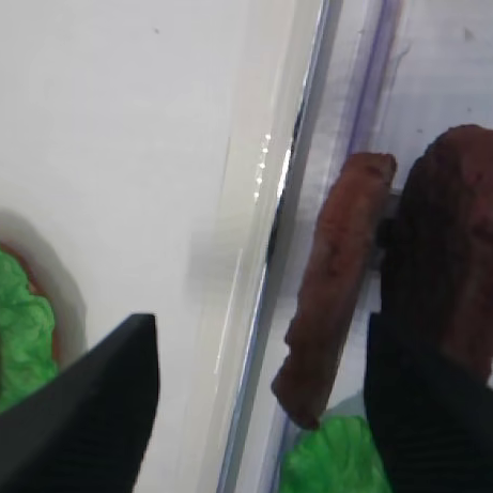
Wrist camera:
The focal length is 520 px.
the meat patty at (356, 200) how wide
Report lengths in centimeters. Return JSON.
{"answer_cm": 1.5}
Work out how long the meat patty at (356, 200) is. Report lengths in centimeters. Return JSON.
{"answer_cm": 8.2}
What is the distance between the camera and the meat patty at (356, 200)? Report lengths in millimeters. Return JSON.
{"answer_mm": 145}
